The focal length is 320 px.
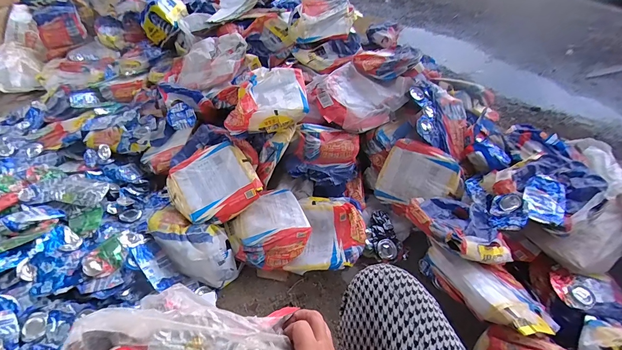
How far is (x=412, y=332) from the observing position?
429mm

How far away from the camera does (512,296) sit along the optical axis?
729 mm

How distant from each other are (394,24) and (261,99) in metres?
1.306

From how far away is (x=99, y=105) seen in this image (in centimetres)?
146.4

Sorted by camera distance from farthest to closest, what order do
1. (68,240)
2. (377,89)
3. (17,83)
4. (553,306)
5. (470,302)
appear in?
(17,83)
(377,89)
(68,240)
(553,306)
(470,302)

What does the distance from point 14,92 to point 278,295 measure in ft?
6.006

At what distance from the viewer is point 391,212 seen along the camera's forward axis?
1.052 metres

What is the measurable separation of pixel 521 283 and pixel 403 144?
0.502m

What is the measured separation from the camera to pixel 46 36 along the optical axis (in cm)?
174.6

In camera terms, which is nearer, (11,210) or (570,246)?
(570,246)

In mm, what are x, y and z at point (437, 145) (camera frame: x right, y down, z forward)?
(415, -97, 1055)

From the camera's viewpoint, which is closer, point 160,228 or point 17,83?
point 160,228

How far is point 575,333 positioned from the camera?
796 mm

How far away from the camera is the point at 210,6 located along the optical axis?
68.40 inches

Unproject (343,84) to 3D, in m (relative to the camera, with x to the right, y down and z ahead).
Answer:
(0.119, -0.332, 1.181)

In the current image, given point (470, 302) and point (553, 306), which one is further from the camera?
point (553, 306)

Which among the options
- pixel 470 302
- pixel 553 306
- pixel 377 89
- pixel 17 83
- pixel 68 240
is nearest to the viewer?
pixel 470 302

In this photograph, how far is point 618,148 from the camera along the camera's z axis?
57.34 inches

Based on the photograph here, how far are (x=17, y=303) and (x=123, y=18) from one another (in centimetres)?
169.8

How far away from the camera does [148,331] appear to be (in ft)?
1.125

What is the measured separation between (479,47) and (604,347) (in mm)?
1831

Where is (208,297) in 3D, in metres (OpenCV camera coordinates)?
(-0.295, 0.353, 0.925)

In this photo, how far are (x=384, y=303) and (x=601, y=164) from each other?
1198 millimetres
